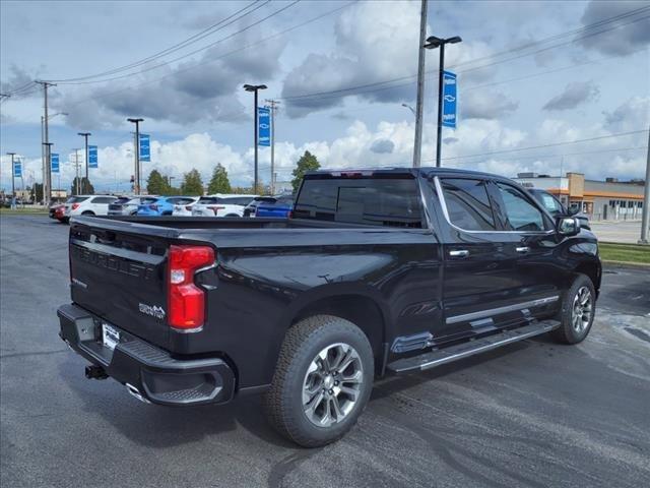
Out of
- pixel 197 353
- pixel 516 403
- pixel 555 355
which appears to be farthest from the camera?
pixel 555 355

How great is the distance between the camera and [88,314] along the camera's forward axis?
401 centimetres

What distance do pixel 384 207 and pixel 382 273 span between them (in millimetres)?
1094

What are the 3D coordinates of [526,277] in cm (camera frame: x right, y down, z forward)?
(190, 31, 525)

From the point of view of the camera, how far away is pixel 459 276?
4.46 meters

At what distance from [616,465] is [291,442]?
2026 millimetres

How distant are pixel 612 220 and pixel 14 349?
251 ft

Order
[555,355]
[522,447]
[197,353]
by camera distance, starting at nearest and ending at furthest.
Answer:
[197,353]
[522,447]
[555,355]

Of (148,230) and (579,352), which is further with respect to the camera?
(579,352)

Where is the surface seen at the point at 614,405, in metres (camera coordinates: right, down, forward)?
(2.31, 1.28, 4.43)

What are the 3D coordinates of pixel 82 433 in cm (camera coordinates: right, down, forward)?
(-166, 130, 381)

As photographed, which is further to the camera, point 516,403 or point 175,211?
point 175,211

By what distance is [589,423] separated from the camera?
405 cm

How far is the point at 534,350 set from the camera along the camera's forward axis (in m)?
5.99

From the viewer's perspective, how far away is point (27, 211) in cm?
5350

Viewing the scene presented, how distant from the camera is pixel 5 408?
425cm

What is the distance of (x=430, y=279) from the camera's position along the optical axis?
4203 mm

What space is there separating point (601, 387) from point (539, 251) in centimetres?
135

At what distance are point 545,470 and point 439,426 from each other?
2.62 feet

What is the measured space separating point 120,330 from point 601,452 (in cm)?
321

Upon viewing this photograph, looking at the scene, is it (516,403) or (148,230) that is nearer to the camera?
(148,230)

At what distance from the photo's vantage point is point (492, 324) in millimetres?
4930

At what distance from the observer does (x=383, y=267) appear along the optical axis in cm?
387
